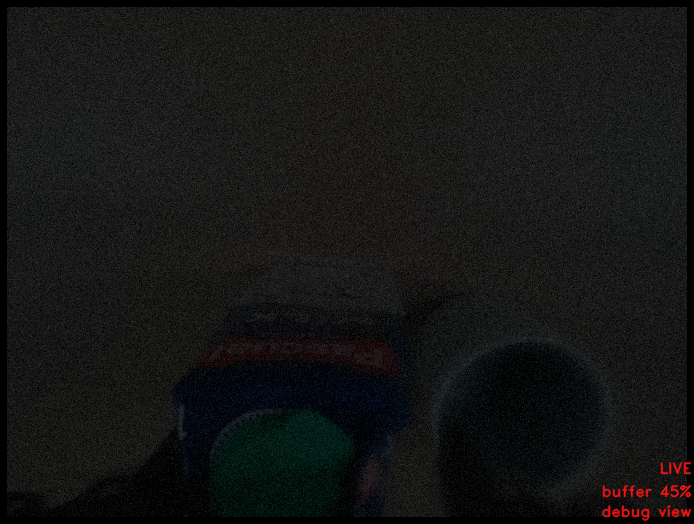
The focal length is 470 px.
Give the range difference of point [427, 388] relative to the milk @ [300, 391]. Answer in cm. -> 11.6 cm.
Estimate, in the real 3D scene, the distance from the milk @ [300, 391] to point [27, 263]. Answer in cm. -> 27.6 cm.
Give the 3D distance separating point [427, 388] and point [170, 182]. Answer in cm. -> 19.7 cm.
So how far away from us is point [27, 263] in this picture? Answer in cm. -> 30.4 cm.
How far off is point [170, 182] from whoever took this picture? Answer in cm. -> 29.2 cm.
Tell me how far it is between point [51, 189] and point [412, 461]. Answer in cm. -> 29.6 cm.
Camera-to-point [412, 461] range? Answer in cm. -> 31.6 cm.
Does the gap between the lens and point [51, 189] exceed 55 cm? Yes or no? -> No.
